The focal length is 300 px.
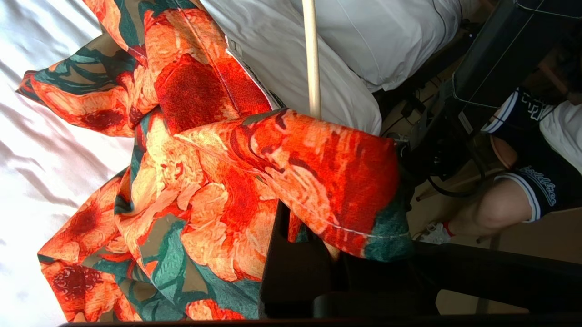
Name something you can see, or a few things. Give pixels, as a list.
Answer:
- hanger rod (312, 55)
- shirt (218, 181)

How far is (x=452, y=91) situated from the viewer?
373 millimetres

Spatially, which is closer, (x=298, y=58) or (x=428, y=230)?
(x=298, y=58)

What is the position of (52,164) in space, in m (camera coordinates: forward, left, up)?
(0.342, 0.279, 0.004)

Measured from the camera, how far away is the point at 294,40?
619 millimetres

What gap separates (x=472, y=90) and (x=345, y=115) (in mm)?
280

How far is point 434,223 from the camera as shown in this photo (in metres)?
1.290

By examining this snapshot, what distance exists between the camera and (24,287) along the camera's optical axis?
290 mm

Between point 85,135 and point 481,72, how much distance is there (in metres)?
0.484

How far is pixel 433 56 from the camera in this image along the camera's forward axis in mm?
1233

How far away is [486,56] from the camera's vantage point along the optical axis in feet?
1.048

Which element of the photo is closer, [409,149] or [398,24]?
[409,149]

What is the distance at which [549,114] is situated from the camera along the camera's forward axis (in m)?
0.944

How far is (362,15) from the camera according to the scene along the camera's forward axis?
3.416 feet

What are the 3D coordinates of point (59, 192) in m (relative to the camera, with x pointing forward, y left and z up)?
(0.330, 0.262, -0.029)

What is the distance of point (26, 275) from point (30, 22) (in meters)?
0.333

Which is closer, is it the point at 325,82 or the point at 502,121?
the point at 325,82

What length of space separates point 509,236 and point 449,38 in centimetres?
96.2
